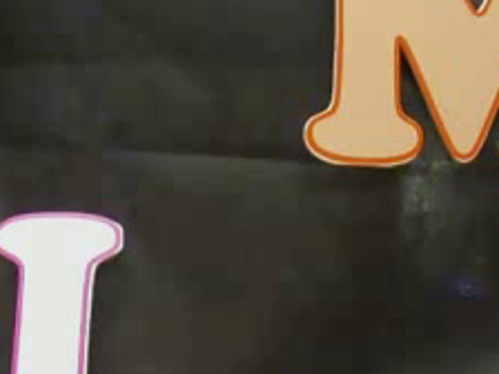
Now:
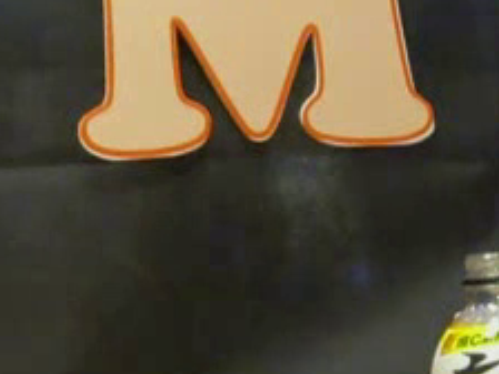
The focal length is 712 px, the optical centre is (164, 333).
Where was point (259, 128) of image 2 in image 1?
[464, 149]
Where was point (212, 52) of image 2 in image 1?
[429, 72]
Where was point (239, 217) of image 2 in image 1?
[431, 230]
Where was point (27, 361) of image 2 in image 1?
[219, 342]
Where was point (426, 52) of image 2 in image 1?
out of view
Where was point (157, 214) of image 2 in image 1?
[359, 218]
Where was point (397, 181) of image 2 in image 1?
out of view
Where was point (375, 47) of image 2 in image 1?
out of view
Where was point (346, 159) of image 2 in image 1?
out of view
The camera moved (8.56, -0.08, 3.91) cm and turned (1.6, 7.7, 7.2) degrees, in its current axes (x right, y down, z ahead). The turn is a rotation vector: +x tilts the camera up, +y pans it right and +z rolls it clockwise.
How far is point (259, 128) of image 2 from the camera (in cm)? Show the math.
Same point in image 1: (464, 149)
Lens distortion: too large to triangulate
Depth by eye ≈ 59.3 cm
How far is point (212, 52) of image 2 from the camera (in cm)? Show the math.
Same point in image 1: (429, 72)
Lens distortion: too large to triangulate
Depth by eye ≈ 57.5 cm
